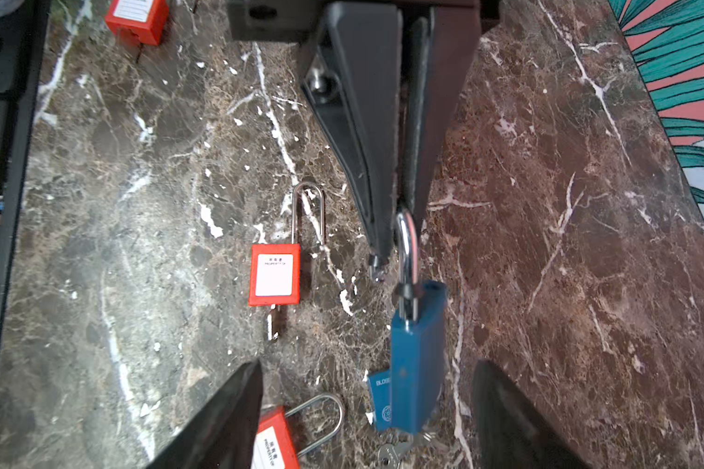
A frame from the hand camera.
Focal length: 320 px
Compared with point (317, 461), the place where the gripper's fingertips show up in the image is higher.
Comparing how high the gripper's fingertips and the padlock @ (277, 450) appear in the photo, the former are higher.
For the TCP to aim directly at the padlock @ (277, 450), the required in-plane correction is 2 inches to the left and 6 inches down.
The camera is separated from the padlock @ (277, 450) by 9 inches.
